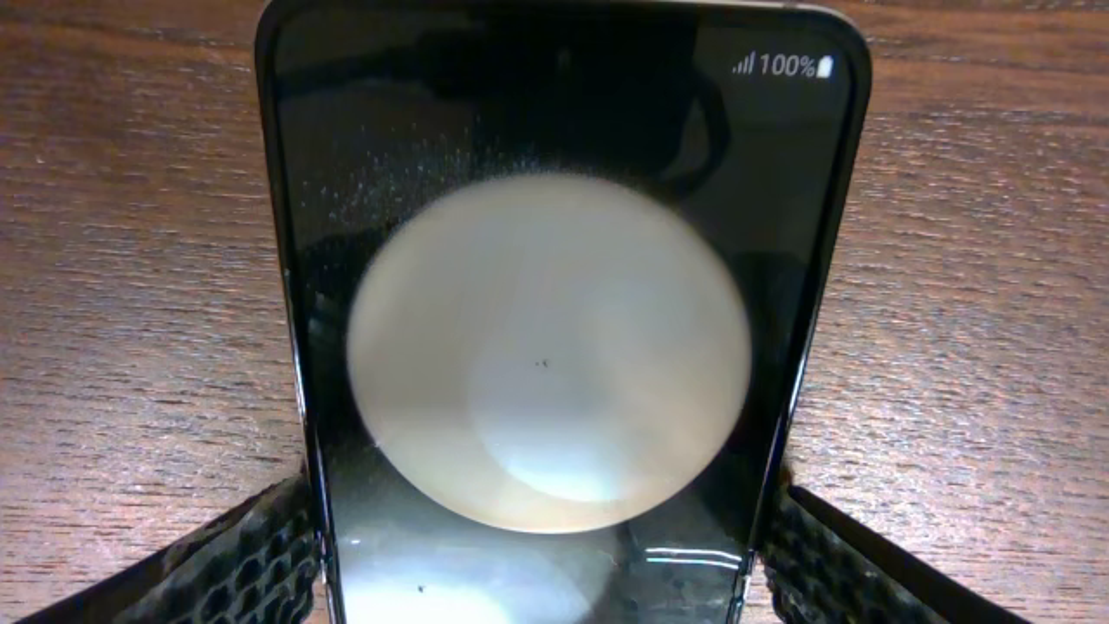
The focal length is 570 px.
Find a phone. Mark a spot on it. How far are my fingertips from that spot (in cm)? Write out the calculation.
Where the fingertips would meet: at (549, 512), depth: about 9.5 cm
Phone: at (687, 103), depth: about 6.5 cm
Forward = object depth - fingertip depth = 6.5 - 9.5 = -3.0 cm
Right of the fingertips: about 1.6 cm
Down from the fingertips: about -5.8 cm
Distance = sqrt(forward^2 + right^2 + down^2) = sqrt((-3.0)^2 + 1.6^2 + (-5.8)^2) = 6.7 cm
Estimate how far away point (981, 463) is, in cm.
9.4
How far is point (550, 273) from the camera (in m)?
0.071
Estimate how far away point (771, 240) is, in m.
0.072
